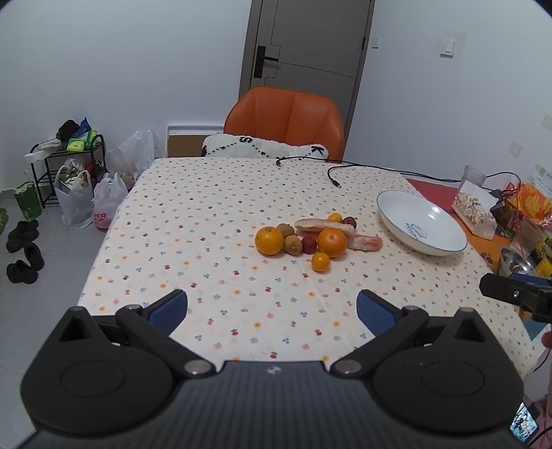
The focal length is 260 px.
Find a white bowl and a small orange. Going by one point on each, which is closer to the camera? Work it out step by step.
White bowl: at (414, 220), depth ≈ 49.3 cm
Small orange: at (269, 239), depth ≈ 34.2 cm
Compare the depths: 34.2 < 49.3
Answer: small orange
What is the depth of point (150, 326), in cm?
7.7
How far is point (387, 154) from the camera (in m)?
1.48
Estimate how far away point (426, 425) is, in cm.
3.4
